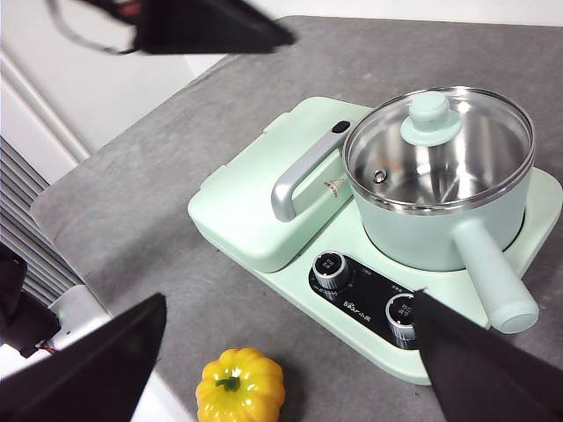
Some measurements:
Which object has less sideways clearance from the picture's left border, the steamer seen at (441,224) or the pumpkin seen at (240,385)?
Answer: The pumpkin
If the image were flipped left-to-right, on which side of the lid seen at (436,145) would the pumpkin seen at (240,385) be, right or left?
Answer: Right
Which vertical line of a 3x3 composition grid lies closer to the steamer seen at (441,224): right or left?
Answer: Right
